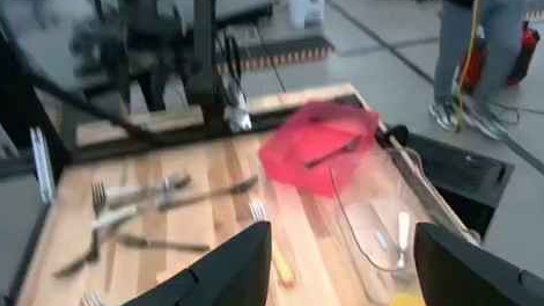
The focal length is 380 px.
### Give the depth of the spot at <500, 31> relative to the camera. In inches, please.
It's about 76.4 in away.

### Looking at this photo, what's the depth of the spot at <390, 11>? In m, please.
Its depth is about 4.155 m.

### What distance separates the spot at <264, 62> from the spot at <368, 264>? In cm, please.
It's about 290.7 cm.

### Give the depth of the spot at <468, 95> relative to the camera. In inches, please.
That's 101.6 in.

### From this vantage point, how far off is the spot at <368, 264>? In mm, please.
About 607 mm.

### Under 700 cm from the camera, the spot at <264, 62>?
yes

